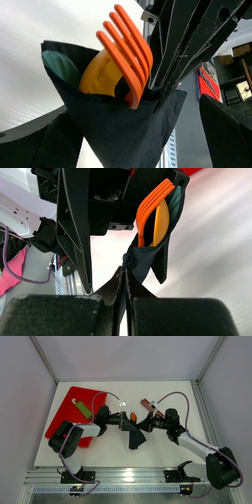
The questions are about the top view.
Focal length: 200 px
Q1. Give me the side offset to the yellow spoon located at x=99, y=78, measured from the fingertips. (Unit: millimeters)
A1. 17 millimeters to the left

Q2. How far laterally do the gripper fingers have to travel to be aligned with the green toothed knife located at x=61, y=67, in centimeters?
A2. 3.0 centimeters to the left

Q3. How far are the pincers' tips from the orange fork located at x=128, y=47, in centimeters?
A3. roughly 7.9 centimeters

